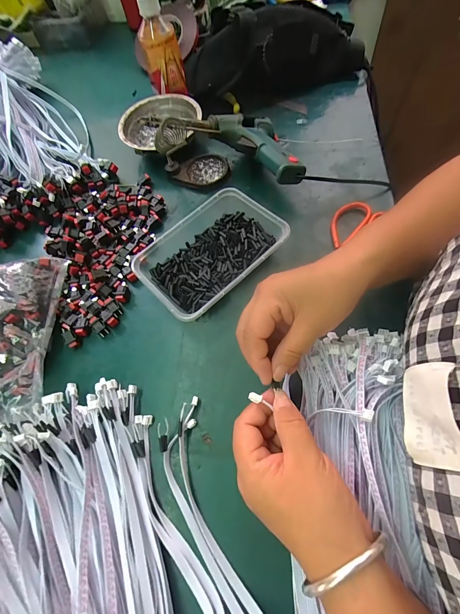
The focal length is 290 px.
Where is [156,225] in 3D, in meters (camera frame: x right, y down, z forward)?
(-0.102, -0.113, 0.403)

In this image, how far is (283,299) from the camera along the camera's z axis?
21.6cm

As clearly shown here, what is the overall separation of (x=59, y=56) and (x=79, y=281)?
22.95 inches

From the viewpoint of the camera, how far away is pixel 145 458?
0.905ft

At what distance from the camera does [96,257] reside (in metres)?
0.382

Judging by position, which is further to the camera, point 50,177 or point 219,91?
point 219,91

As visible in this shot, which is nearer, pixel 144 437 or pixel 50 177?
pixel 144 437

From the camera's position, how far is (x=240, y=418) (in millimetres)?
221

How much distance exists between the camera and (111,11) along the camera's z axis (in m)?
0.623

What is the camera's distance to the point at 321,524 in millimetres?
167

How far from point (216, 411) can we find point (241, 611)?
0.147 m

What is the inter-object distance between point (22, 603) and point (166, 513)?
0.385 ft

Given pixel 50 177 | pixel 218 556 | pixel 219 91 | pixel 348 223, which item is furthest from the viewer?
pixel 219 91

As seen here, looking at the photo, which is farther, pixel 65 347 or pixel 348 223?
pixel 348 223

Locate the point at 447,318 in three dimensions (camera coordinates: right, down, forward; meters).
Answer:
(0.133, 0.007, 0.178)

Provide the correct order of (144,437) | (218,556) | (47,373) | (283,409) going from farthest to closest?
(47,373), (144,437), (218,556), (283,409)

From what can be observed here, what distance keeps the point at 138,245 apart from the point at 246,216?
0.145 m

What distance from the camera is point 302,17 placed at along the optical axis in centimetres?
39.4

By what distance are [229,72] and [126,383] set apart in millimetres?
468

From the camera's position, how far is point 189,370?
314mm

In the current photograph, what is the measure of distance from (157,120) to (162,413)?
34.0cm

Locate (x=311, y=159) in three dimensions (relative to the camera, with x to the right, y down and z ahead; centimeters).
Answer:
(11.8, -21.5, 42.2)

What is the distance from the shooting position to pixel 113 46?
60.9 centimetres
